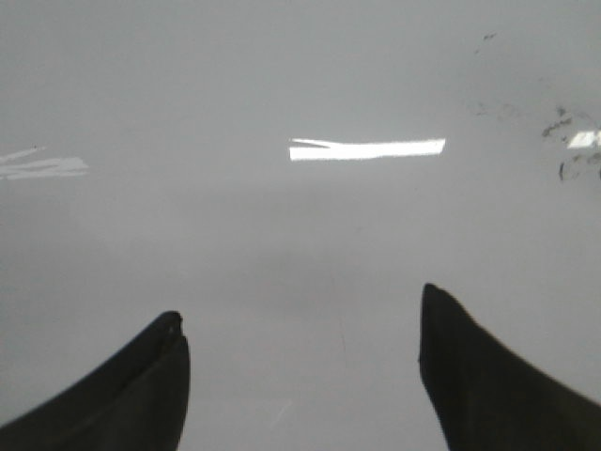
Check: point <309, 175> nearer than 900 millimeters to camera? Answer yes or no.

Yes

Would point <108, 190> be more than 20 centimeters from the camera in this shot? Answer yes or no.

Yes

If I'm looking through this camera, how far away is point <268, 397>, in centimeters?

39.5 centimeters

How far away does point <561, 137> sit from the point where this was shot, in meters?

0.359 meters

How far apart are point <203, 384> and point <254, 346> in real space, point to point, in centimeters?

5.7 centimeters

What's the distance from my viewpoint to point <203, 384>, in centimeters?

39.8 centimeters

